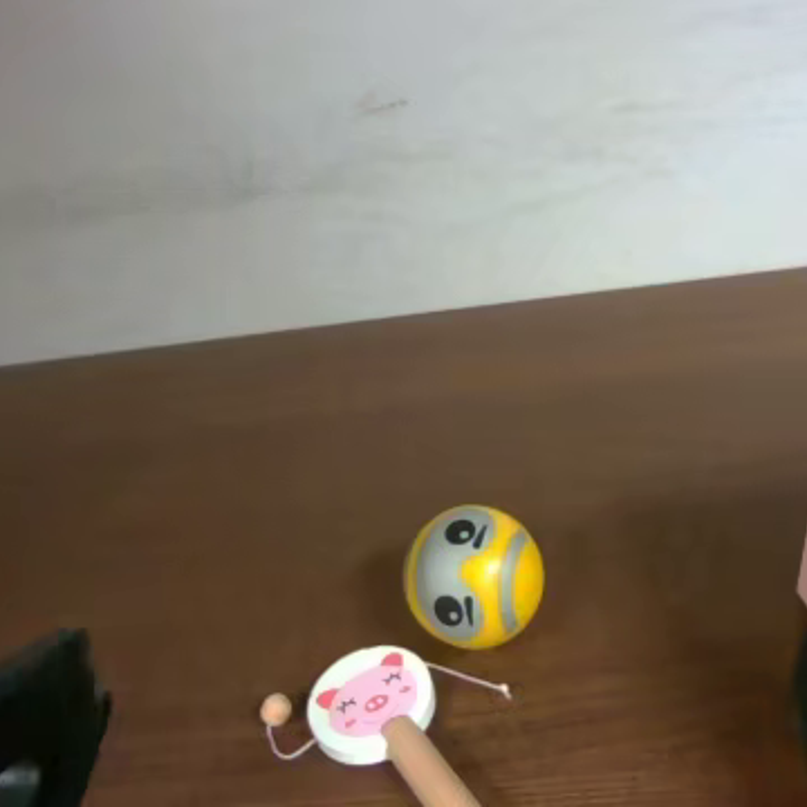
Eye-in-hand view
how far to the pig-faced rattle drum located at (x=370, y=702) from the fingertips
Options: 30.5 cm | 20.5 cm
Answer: 20.5 cm
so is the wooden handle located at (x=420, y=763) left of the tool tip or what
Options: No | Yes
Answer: Yes
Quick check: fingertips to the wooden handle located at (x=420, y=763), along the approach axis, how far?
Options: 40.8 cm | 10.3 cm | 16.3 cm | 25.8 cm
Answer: 10.3 cm
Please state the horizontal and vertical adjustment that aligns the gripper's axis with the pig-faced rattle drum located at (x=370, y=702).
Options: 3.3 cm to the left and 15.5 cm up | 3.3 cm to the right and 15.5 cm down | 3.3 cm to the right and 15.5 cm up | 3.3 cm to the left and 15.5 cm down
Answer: 3.3 cm to the left and 15.5 cm down
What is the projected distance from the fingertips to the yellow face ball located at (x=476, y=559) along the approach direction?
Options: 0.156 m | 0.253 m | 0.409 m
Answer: 0.156 m
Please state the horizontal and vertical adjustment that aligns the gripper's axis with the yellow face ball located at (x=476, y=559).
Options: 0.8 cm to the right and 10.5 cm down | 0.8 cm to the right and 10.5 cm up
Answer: 0.8 cm to the right and 10.5 cm down
